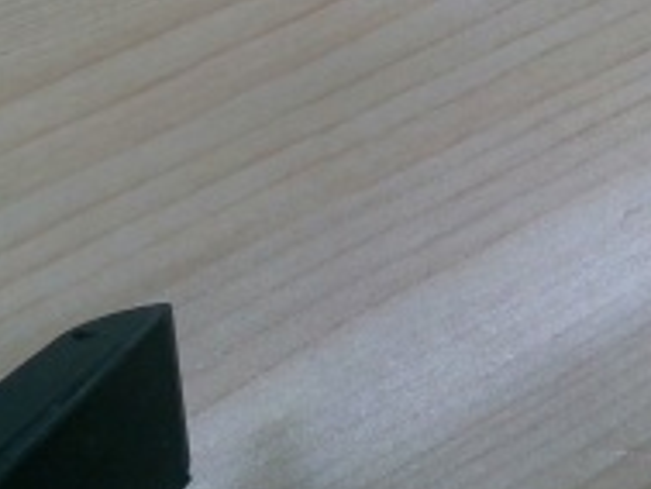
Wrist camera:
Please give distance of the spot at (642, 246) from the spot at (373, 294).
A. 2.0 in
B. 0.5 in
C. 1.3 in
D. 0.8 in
A
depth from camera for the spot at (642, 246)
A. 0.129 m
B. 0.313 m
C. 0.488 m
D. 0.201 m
A
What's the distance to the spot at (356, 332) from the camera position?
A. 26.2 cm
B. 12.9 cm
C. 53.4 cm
B
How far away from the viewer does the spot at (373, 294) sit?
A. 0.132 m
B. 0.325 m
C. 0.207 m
A
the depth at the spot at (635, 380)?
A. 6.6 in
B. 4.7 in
B
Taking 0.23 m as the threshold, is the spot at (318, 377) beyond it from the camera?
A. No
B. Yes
A
